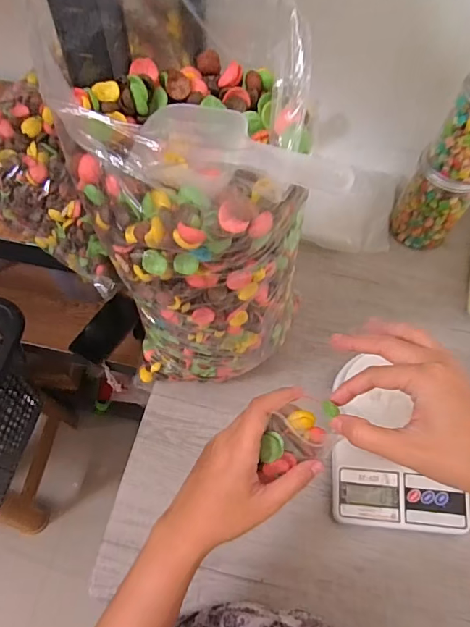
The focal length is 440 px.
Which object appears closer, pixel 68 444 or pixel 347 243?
pixel 347 243

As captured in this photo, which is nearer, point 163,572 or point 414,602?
point 163,572

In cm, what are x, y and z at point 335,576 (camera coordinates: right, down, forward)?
(10.9, 28.7, 46.1)

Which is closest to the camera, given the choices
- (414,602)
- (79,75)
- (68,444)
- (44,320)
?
(79,75)

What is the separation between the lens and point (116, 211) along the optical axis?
11.89 inches

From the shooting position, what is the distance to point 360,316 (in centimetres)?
64.9

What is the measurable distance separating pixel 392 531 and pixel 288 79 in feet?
1.500

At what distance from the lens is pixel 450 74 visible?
2.036 feet

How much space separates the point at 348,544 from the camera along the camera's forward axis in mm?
478

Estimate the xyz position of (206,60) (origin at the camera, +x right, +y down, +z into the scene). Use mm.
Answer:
(-24, -194, 364)

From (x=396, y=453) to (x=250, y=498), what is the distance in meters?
0.104

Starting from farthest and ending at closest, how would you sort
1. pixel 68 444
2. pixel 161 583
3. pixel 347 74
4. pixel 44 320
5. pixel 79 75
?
1. pixel 68 444
2. pixel 44 320
3. pixel 347 74
4. pixel 79 75
5. pixel 161 583

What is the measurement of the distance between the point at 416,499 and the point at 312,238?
37.4cm

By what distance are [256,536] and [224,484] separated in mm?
224

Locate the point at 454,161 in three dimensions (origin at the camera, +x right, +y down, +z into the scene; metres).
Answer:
(0.265, -0.182, 0.587)

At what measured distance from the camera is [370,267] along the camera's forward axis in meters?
0.681

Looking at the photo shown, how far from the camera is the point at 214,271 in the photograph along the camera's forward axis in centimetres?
32.5

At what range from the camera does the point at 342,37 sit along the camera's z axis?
0.613 metres

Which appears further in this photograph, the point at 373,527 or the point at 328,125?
the point at 328,125

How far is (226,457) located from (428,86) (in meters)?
0.584

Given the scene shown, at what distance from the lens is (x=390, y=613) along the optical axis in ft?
1.485

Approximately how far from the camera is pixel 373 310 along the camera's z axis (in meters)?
0.653

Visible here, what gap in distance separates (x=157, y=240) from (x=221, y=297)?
0.084m
